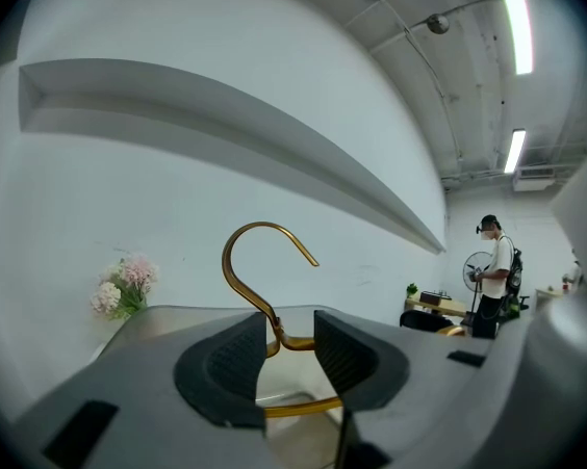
What's the distance to pixel column 217, row 232 from the camera position?
~42.0 centimeters.
Please report the distance between the lens and pixel column 236, row 202.
~45.5 centimeters.
Can you measure pixel column 236, row 202 to pixel column 250, row 240?
~12.6 centimeters.
the depth at pixel column 275, row 112?
~36.9 centimeters.
What distance is there between pixel column 172, row 193 and pixel column 275, row 112?
~36.1 centimeters.
From where the camera is, is pixel column 414, row 253 the more distant one compared to pixel column 250, row 240? Answer yes or no.
Yes.
So how far away from us is pixel column 202, row 129 in this picture?
~38.4 centimeters.
Estimate how far pixel column 414, row 253 lies from pixel column 217, row 232 in the physical scene.
~193.9 centimeters.
